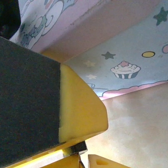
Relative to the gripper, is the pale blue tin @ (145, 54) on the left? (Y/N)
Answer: N.
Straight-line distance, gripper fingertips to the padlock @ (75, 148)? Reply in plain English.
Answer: It measures 0.012 m.
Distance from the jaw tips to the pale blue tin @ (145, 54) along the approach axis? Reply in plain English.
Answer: Approx. 0.015 m.
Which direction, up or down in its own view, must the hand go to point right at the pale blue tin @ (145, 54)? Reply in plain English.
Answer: Should be up.
